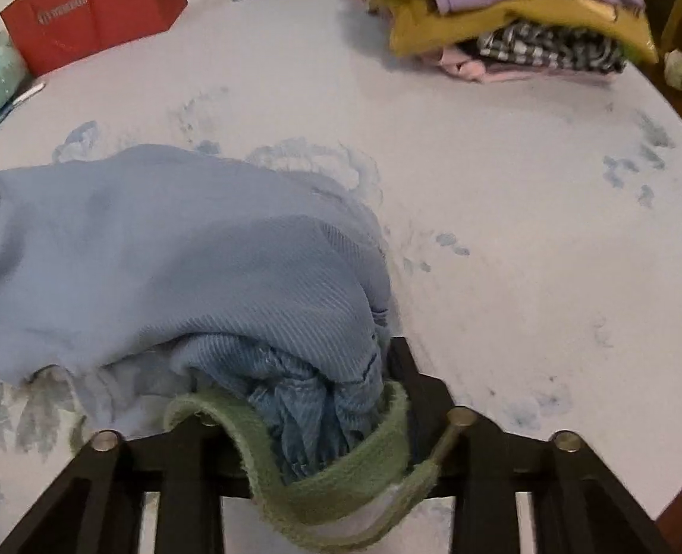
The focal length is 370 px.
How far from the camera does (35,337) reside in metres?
0.12

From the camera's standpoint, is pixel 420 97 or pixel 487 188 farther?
pixel 420 97

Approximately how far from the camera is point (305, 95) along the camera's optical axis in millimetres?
282

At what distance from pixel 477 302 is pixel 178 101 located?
306 mm

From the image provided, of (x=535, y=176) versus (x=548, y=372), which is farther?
(x=535, y=176)

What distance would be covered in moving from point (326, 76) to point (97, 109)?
0.837 ft

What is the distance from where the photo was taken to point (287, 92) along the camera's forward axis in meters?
0.29

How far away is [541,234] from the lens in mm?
215

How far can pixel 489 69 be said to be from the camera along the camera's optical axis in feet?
0.91

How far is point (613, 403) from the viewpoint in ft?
0.54

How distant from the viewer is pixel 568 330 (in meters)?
0.19

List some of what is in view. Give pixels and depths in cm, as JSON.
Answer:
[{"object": "green strap", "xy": [336, 498], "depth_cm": 7.5}]

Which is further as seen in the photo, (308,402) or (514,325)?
(514,325)

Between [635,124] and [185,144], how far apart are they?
43.8 centimetres

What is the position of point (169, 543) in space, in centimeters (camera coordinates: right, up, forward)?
(-2.7, -4.4, 4.3)

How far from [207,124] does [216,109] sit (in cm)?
2.0

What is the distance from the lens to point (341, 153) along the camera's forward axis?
0.25m

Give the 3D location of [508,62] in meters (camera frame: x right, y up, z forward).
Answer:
(0.157, 0.196, 0.271)
